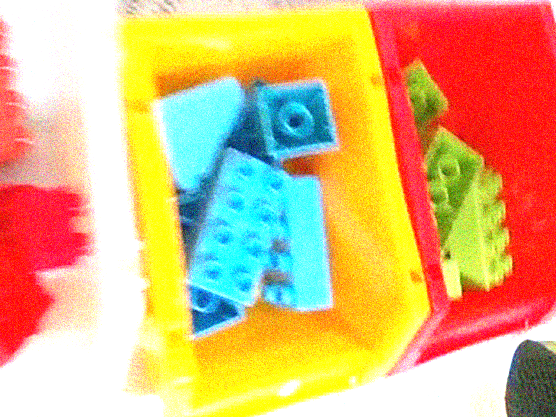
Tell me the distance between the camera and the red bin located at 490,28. The depth of the red bin located at 490,28 is 13.0 in.
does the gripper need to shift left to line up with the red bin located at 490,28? nope
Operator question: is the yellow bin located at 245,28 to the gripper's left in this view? nope
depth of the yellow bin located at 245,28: As far as I can tell, the yellow bin located at 245,28 is 10.4 in from the camera.
